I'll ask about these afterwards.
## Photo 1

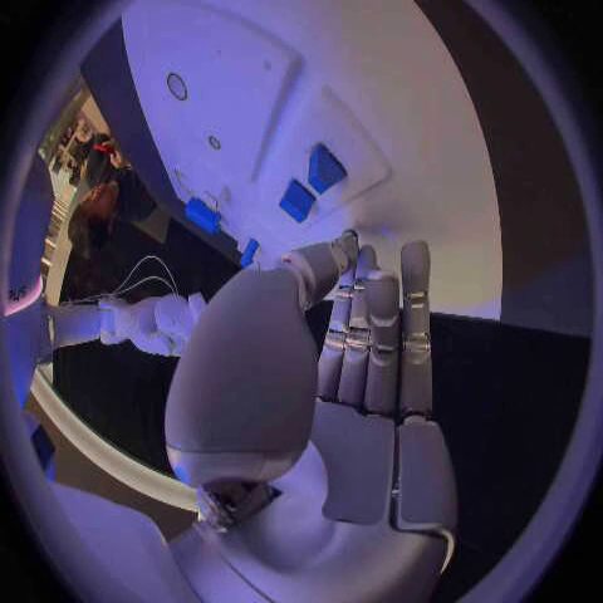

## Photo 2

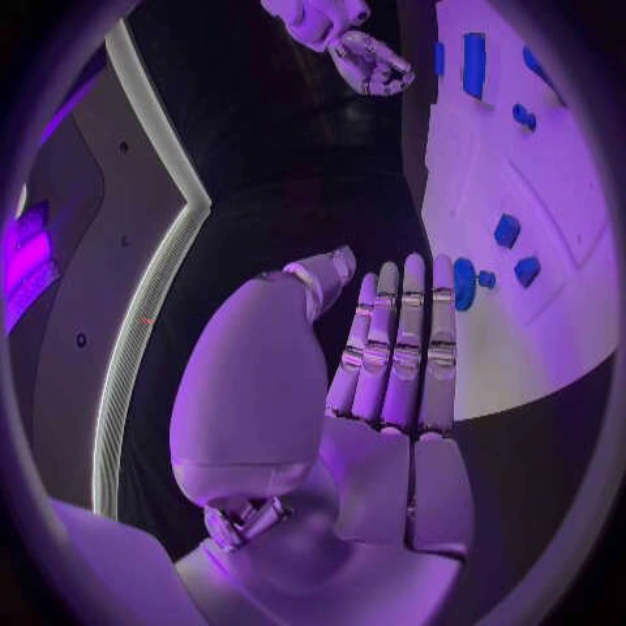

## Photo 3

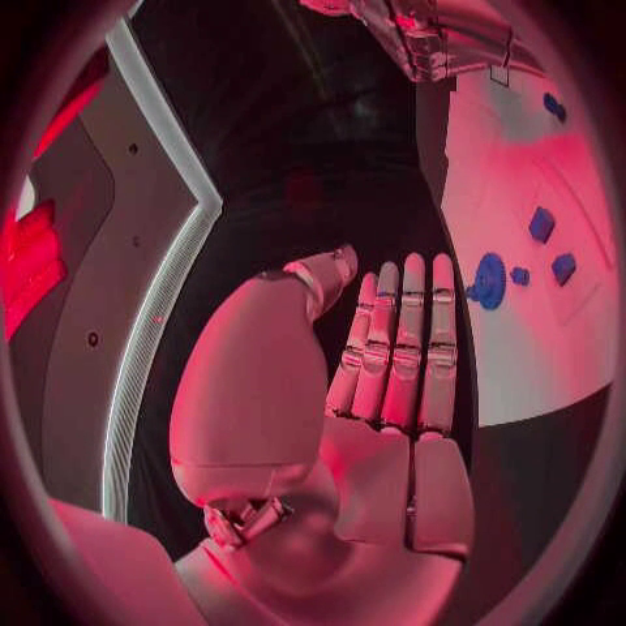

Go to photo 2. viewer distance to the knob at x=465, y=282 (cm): 18
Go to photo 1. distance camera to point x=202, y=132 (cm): 10
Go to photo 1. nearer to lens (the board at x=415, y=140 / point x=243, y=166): board at x=415, y=140
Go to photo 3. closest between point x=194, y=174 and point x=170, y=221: point x=170, y=221
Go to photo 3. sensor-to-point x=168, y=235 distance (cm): 124
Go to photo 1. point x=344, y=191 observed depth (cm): 10
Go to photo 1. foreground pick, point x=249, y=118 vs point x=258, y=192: point x=249, y=118
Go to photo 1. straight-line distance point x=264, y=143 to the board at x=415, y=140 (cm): 9
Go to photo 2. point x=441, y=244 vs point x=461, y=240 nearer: point x=461, y=240
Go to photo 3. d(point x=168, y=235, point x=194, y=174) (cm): 69
